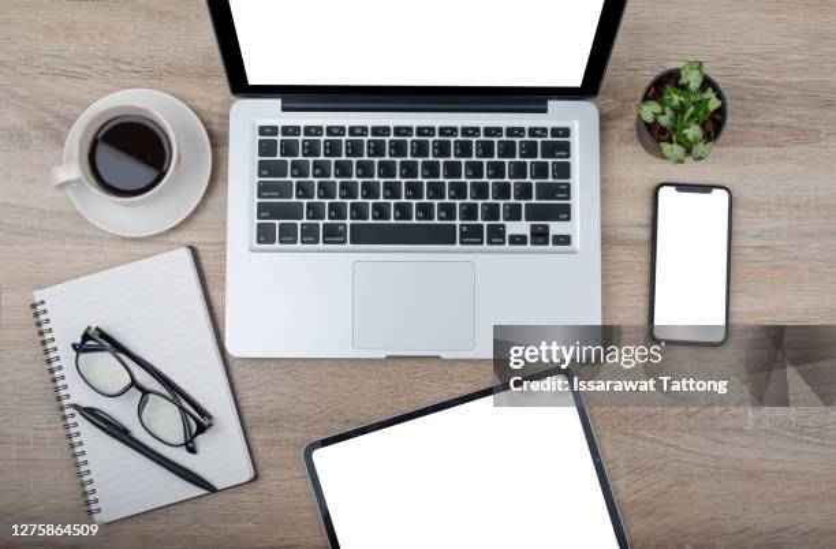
When sizing up the black pen and the spiral notebook, the larger one is the spiral notebook.
From the image, the width of the spiral notebook is estimated at 0.15 m.
At its longest, the eyeglasses measures roughly 0.13 m.
